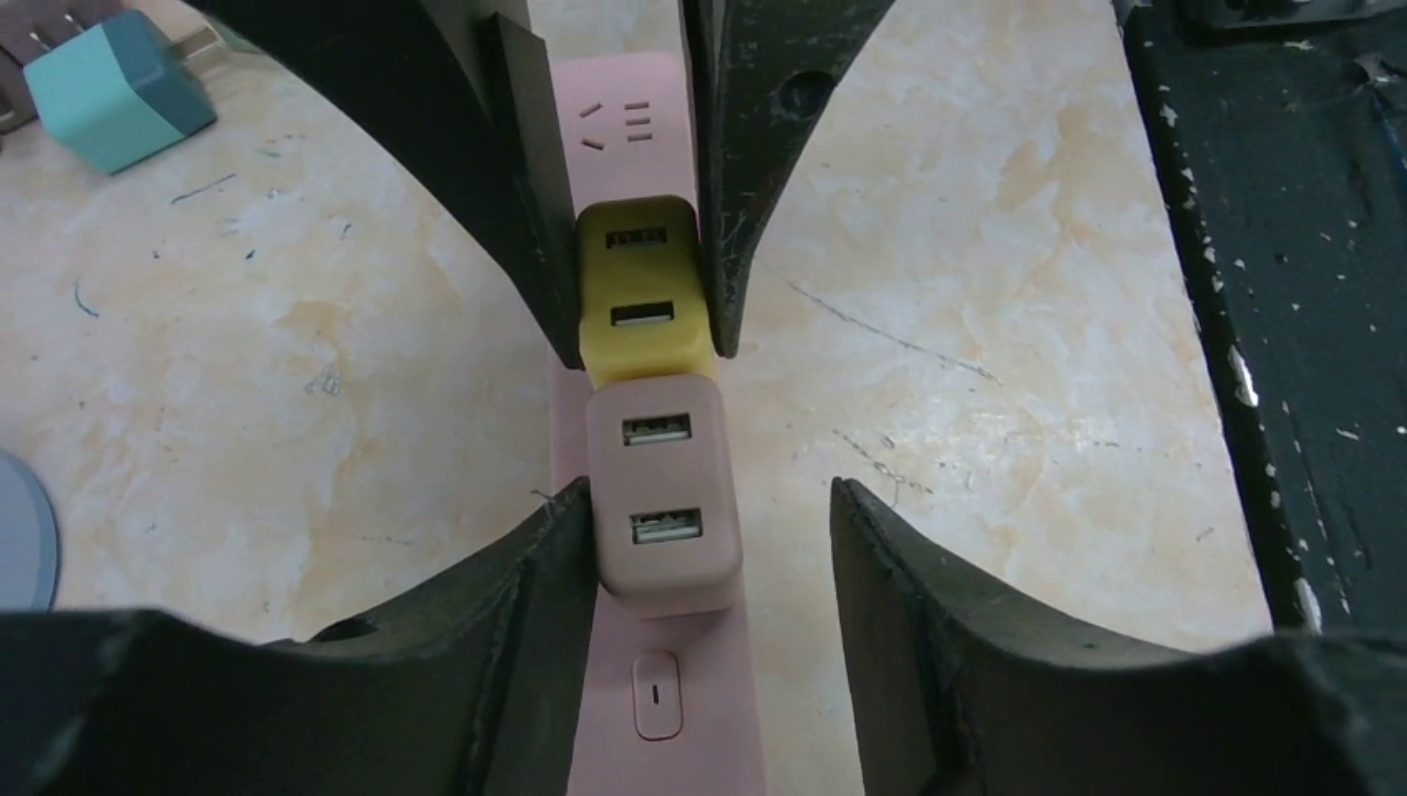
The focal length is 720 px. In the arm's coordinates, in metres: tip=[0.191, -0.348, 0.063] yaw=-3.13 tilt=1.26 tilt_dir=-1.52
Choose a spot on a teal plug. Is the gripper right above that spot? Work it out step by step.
Teal plug: at (125, 106)
Going straight down, the gripper lands at: (715, 490)
Offset right in the picture ≈ -0.208 m
Offset up in the picture ≈ 0.147 m
Picture right, in the arm's axes = (cos(yaw), sin(yaw)) = (cos(-3.13), sin(-3.13)) = (-1.000, -0.012)
Picture up, in the arm's axes = (-sin(yaw), cos(yaw)) = (0.012, -1.000)
Move = offset right × picture right + offset up × picture up = -0.208 × (-1.000, -0.012) + 0.147 × (0.012, -1.000) = (0.210, -0.145) m
Goal = tip + move = (0.191, -0.348) + (0.210, -0.145) = (0.401, -0.493) m
Length of the move = √(0.210² + (-0.145)²) = 0.255 m
Lined up (within 0.02 m)? 0.255 ≥ 0.02, so no
